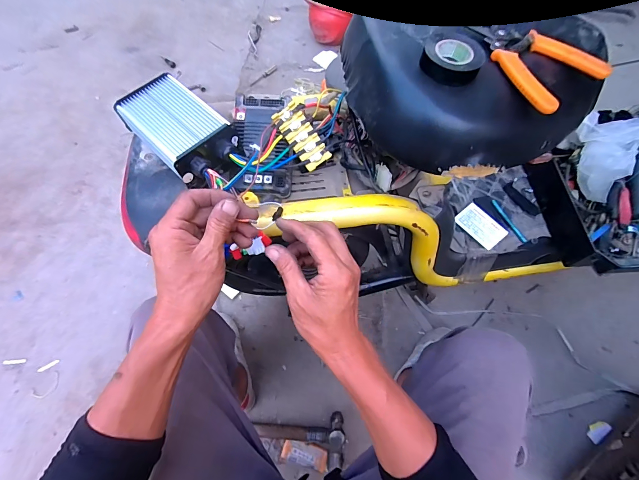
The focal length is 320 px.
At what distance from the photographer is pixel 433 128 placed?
33.4cm

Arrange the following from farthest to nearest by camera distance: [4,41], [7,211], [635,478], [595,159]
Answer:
[4,41]
[7,211]
[635,478]
[595,159]

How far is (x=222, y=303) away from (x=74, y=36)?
1572mm

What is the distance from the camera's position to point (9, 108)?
1313 mm

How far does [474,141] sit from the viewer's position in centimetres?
32.7

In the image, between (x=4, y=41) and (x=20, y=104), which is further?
(x=4, y=41)

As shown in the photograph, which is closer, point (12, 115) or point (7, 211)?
point (7, 211)

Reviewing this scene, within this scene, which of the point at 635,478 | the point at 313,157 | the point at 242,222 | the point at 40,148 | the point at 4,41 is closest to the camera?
the point at 242,222

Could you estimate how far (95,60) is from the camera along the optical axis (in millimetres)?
1476

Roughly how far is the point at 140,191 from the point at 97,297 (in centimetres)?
76.5

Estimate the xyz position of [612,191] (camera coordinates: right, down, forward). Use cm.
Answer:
(51.2, -8.5, 56.4)

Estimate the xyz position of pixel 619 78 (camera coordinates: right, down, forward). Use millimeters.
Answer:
(1222, -655, 1313)

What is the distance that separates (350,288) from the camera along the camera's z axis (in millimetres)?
318

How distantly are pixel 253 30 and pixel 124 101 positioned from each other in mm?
1371

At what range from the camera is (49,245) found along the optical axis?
3.419ft

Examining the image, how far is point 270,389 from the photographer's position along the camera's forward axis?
33.98 inches

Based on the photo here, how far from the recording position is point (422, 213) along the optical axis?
47.0 centimetres

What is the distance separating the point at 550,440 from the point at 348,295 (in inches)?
30.06

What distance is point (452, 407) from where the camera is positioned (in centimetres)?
40.2

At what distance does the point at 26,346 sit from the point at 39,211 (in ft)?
1.42

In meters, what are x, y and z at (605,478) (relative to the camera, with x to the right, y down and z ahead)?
(0.592, 0.494, 0.668)

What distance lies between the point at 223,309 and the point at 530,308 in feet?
2.89

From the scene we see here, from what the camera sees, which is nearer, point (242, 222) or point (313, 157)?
point (242, 222)
